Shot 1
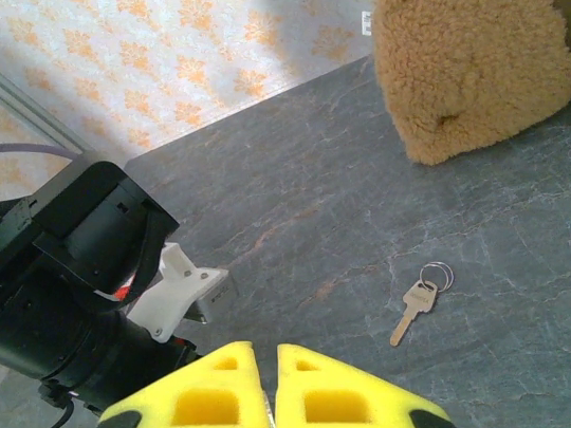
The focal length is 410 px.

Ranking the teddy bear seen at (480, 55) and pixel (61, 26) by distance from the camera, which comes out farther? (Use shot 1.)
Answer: pixel (61, 26)
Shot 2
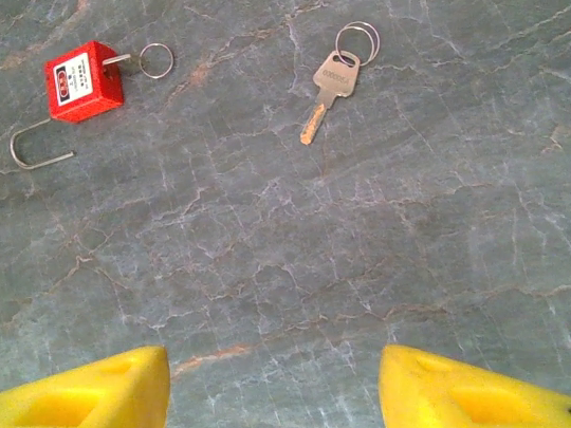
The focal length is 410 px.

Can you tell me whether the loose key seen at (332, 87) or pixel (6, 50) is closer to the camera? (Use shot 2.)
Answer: loose key seen at (332, 87)
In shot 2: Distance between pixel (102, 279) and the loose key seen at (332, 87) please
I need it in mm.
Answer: 193
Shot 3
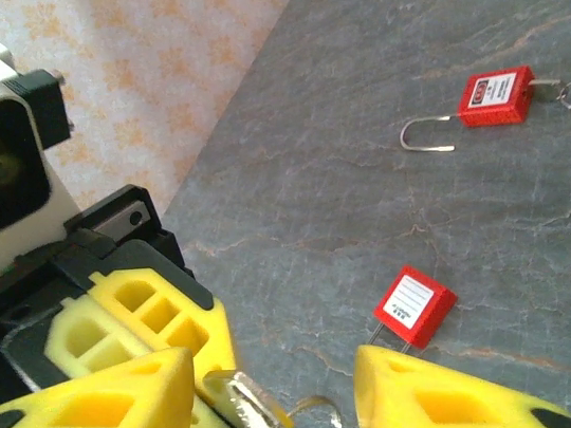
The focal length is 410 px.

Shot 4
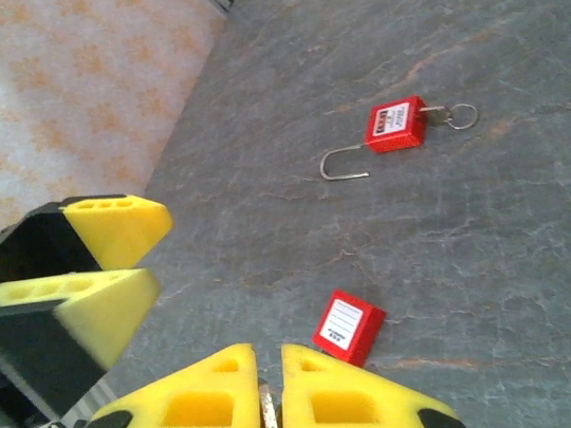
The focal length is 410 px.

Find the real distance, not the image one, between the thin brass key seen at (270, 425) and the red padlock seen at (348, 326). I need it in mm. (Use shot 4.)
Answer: 237
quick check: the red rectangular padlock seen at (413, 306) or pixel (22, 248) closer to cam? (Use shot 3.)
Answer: pixel (22, 248)
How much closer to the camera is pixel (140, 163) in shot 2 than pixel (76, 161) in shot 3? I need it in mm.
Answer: 388
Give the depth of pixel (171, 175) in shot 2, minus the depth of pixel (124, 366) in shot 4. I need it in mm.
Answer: -256
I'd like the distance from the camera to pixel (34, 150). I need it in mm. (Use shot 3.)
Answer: 116
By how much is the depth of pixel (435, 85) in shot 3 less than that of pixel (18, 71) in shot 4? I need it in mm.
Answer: 220
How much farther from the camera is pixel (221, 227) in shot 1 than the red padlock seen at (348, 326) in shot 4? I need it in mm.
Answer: 205
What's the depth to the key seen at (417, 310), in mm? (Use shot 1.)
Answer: 295
